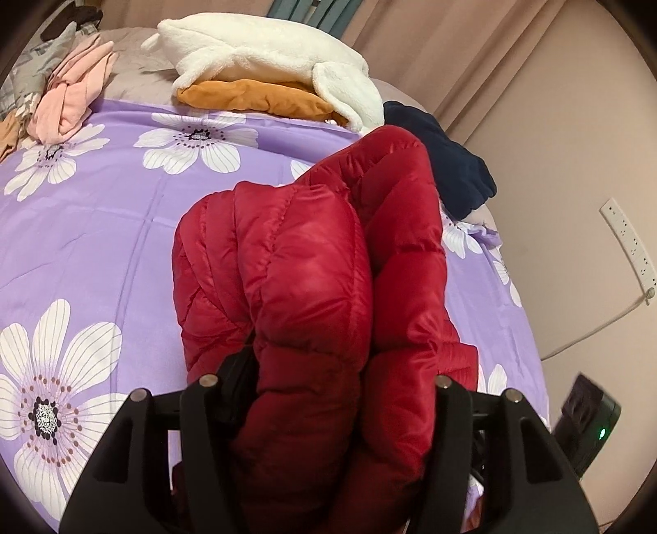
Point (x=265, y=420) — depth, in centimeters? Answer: Approximately 6.2 cm
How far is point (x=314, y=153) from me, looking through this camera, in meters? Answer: Approximately 0.428 m
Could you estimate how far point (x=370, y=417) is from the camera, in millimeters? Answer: Approximately 65 mm
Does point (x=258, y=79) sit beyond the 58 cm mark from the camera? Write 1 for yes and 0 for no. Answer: 0
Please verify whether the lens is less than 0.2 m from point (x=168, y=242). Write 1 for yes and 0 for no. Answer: 0
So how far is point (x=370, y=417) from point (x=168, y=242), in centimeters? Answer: Approximately 28.3 cm
